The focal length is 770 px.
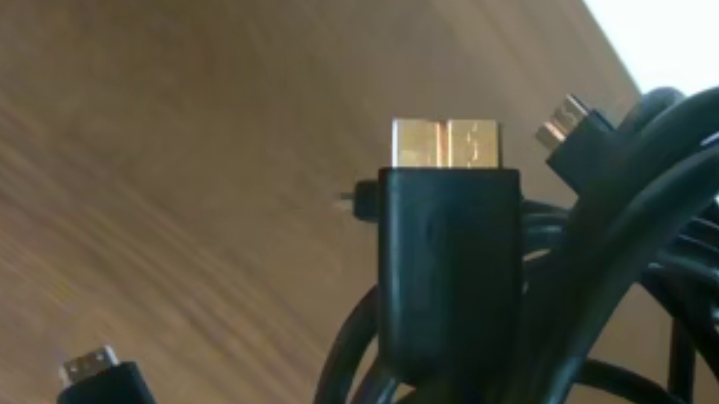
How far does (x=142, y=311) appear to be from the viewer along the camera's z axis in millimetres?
380

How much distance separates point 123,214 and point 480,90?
26.6 cm

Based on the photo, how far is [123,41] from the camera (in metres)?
0.387

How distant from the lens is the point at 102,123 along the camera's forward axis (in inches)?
14.85

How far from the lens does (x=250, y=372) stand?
0.410 m

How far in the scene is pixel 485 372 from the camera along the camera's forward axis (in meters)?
0.082

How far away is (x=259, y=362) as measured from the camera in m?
0.415

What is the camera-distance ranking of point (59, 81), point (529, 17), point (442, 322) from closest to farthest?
1. point (442, 322)
2. point (59, 81)
3. point (529, 17)

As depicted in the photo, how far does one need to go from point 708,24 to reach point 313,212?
37.2 centimetres

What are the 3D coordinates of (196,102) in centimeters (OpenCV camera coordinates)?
(-8.0, -5.1, 40.6)

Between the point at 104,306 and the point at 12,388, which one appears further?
the point at 104,306

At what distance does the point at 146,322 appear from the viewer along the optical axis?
38.1 centimetres

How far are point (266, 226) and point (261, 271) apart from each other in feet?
0.078

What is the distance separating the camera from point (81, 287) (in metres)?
0.365

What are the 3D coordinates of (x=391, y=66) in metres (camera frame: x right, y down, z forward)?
(0.022, -0.086, 0.489)

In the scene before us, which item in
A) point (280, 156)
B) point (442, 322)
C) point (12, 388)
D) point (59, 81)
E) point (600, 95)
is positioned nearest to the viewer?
point (442, 322)

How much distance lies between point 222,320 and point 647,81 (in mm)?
454

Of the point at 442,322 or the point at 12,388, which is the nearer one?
the point at 442,322

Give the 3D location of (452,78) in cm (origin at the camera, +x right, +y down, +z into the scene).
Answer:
(6.5, -8.5, 52.3)

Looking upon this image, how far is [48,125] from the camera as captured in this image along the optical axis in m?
0.363

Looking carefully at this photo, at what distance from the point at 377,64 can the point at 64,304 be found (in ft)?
0.742

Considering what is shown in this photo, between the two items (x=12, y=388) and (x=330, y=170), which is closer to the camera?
(x=12, y=388)
